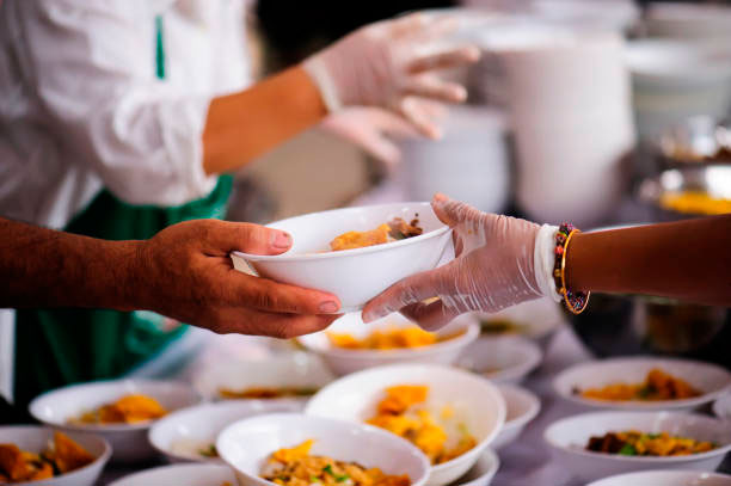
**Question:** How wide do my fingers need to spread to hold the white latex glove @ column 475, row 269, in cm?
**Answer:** Around 9.3 centimetres, I'd say.

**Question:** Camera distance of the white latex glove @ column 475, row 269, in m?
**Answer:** Roughly 0.863 metres.

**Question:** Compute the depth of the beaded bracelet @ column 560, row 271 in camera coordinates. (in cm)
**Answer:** Depth: 84.2 centimetres.

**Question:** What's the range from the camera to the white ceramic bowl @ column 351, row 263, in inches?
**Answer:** About 32.8 inches.

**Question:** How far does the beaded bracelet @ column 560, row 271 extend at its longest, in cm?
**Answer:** Somewhere around 6.5 centimetres.

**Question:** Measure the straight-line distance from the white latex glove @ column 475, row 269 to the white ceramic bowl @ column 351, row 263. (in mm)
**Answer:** They're about 97 millimetres apart.

